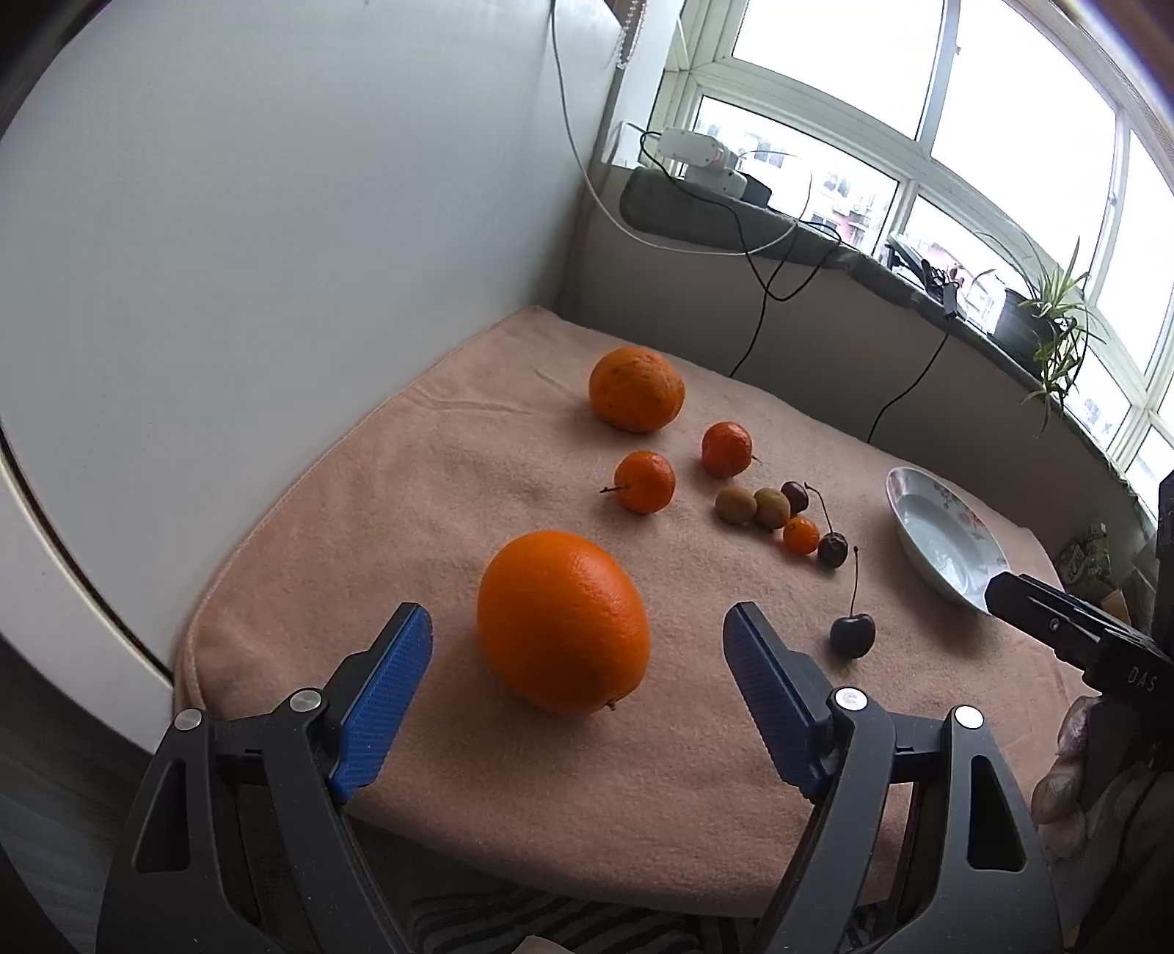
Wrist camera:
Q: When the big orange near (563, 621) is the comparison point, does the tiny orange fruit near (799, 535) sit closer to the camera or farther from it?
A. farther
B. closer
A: A. farther
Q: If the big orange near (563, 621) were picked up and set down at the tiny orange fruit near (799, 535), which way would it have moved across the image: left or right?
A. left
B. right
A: B. right
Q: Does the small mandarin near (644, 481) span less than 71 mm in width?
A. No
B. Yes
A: B. Yes
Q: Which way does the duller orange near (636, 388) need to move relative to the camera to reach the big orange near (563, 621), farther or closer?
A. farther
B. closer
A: B. closer
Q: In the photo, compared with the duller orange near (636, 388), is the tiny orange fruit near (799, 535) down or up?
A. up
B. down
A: B. down
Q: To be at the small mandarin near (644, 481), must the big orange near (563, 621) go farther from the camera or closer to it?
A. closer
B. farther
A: B. farther
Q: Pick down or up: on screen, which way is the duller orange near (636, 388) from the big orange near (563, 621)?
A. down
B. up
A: B. up
